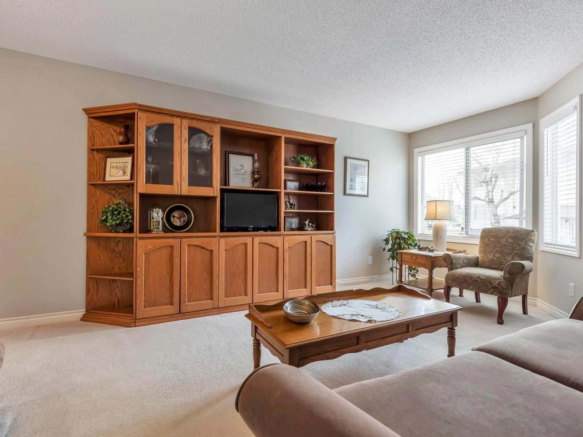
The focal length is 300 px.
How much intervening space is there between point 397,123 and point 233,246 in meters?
3.36

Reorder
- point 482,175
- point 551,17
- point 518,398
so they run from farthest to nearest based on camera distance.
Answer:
1. point 482,175
2. point 551,17
3. point 518,398

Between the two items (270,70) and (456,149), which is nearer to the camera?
(270,70)

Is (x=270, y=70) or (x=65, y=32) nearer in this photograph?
(x=65, y=32)

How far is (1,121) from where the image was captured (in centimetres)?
269

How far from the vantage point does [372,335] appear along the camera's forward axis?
5.62 ft

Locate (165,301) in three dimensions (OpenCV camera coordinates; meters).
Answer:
(-1.27, 0.84, 2.99)

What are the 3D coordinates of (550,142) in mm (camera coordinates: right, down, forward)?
(3024, -887, 3529)

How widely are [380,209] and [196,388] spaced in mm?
4025

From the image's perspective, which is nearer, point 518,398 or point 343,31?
point 518,398

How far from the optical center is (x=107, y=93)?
3091 mm

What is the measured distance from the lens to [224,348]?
7.79 ft

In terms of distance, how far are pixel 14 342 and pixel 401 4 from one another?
3.95 metres

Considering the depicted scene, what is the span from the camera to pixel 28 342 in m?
2.40

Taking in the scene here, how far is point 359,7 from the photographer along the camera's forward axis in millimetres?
2172

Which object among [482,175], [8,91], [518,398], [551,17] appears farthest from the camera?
[482,175]

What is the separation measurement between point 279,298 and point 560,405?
2878 mm

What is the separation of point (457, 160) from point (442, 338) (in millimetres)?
3083

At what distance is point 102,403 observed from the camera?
165 cm

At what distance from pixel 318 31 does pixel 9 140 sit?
116 inches

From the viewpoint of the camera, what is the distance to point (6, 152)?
270 cm

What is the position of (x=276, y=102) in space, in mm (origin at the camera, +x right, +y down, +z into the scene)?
(-198, -1544, 3966)

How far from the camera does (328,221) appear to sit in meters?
4.23
